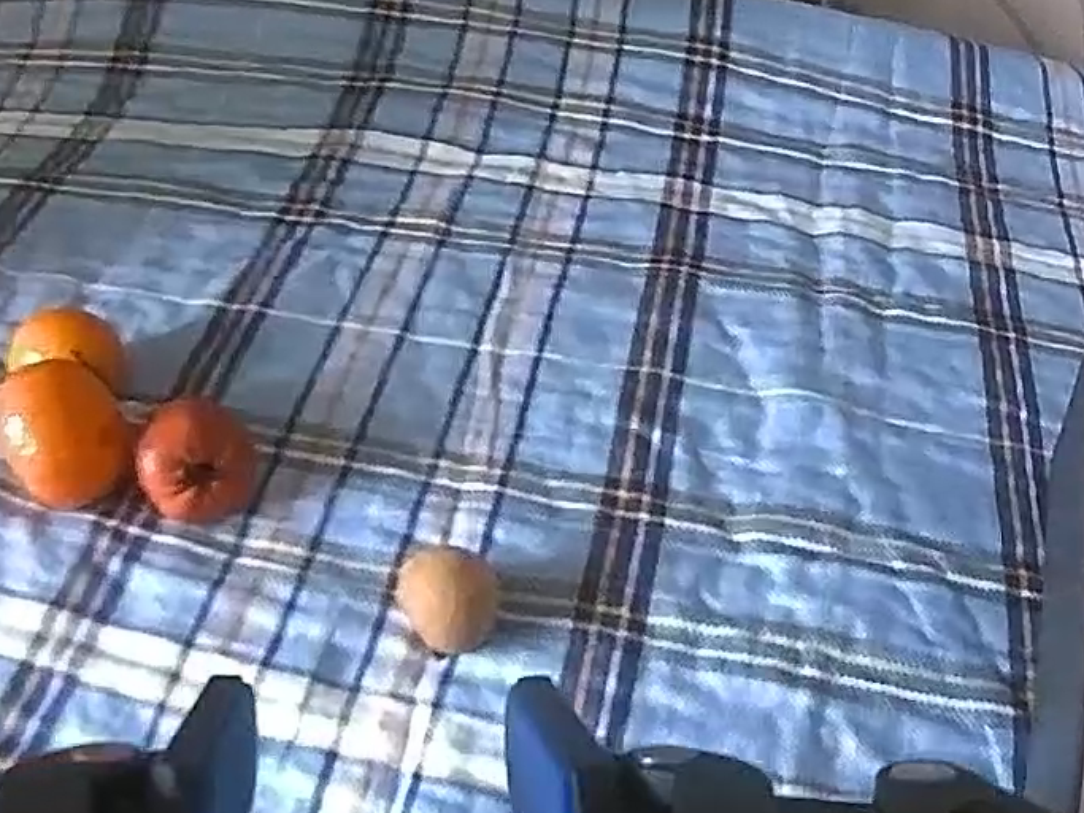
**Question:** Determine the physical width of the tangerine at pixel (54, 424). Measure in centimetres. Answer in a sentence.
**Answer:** To fit around the tangerine at pixel (54, 424), the fingers should spread 3.3 centimetres.

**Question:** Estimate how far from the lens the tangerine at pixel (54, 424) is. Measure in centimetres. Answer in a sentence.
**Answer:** The tangerine at pixel (54, 424) sits 28.9 centimetres from the camera.

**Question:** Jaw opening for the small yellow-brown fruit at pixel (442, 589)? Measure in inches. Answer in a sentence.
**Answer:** Width-wise, the small yellow-brown fruit at pixel (442, 589) comes in at 0.9 inches.

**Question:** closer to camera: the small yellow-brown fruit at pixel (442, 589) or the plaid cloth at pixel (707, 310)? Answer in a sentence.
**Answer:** Measured from the camera, the closer of the small yellow-brown fruit at pixel (442, 589) and the plaid cloth at pixel (707, 310) is the small yellow-brown fruit.

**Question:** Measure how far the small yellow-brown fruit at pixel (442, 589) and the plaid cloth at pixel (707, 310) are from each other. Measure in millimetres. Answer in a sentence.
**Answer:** The small yellow-brown fruit at pixel (442, 589) and the plaid cloth at pixel (707, 310) are 138 millimetres apart.

